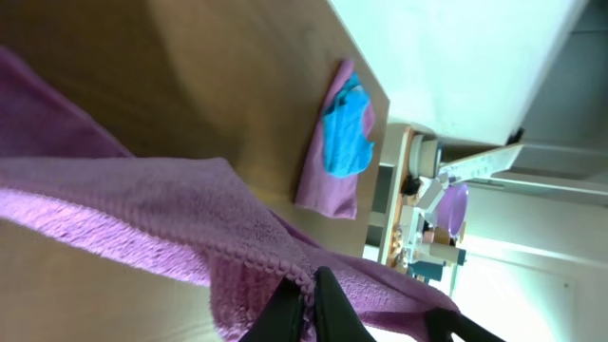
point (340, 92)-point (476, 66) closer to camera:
Point (340, 92)
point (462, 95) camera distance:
35.0 inches
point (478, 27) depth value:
23.2 inches
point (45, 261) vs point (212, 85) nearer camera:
Point (45, 261)
